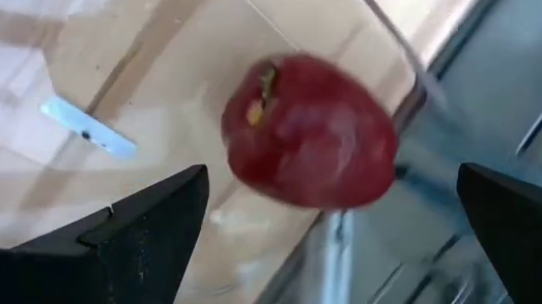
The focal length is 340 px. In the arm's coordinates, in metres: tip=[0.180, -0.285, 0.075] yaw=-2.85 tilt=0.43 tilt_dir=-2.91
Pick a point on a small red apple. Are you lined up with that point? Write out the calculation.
Small red apple: pixel (310, 131)
Where the gripper would land: (320, 166)
Error right in the picture: about -0.002 m
Error up in the picture: about 0.011 m
Picture right, in the arm's axes = (cos(yaw), sin(yaw)) = (cos(-2.85), sin(-2.85)) = (-0.958, -0.287)
Picture up, in the arm's axes = (-sin(yaw), cos(yaw)) = (0.287, -0.958)
Move = error right * picture right + error up * picture up = -0.002 * (-0.958, -0.287) + 0.011 * (0.287, -0.958) = (0.005, -0.010) m
Goal = tip + move = (0.180, -0.285) + (0.005, -0.010) = (0.185, -0.295) m
Distance to move = sqrt(0.005^2 + (-0.010)^2) = 0.011 m
Lined up (within 0.02 m)? 0.011 < 0.02, so yes
